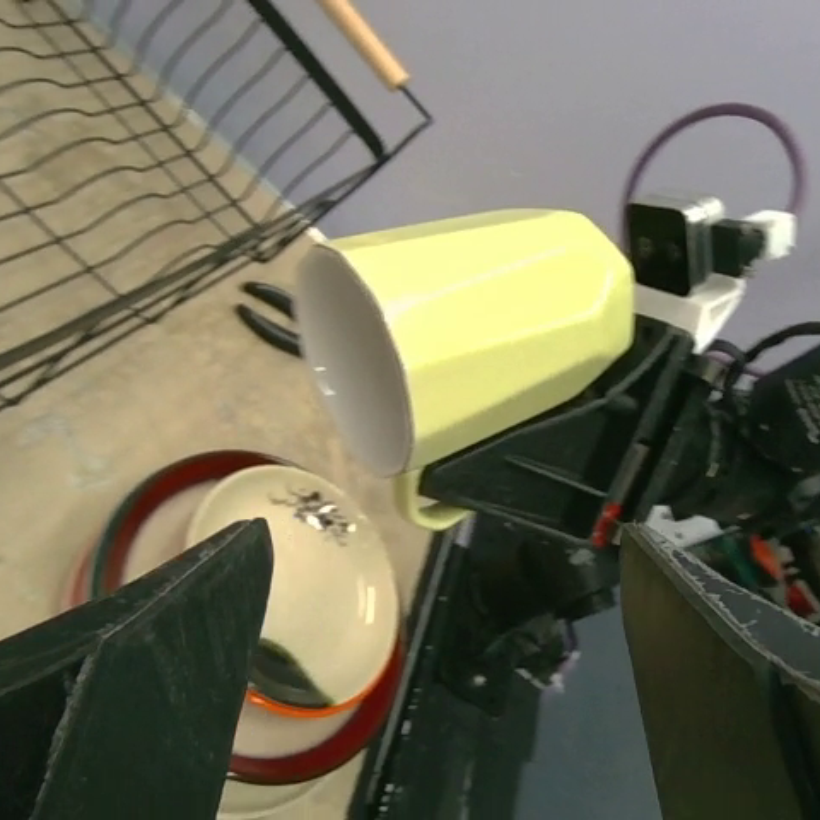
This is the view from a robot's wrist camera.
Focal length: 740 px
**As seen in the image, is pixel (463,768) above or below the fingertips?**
Below.

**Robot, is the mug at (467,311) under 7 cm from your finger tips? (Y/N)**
N.

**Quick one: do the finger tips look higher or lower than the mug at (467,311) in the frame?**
Lower.

